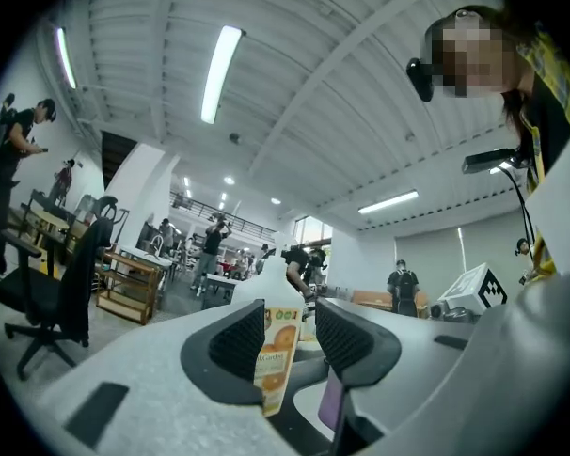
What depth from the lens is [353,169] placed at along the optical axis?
218.0cm

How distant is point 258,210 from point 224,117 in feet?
11.924

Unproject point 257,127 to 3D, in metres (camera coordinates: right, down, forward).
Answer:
(-0.408, -1.460, 1.810)

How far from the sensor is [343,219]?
155.44 inches

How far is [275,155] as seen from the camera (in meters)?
2.276

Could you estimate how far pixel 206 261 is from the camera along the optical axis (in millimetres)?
2740

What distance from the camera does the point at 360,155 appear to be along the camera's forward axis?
73.88 inches

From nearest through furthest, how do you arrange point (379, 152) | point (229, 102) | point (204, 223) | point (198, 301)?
point (229, 102)
point (379, 152)
point (198, 301)
point (204, 223)

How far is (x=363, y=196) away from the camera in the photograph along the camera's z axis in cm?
264.4

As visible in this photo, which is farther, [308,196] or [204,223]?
[204,223]

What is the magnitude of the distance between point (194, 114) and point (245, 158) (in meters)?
1.148

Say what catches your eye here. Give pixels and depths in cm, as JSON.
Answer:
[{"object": "soap dispenser", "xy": [279, 354], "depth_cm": 15.7}]

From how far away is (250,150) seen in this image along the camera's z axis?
7.436ft

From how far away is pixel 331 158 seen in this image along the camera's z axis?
82.09 inches

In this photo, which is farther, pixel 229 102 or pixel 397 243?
pixel 397 243

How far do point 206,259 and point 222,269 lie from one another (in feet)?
1.557

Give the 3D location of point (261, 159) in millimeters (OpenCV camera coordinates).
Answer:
(-400, -1139, 2221)

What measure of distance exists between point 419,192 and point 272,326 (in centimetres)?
330.4
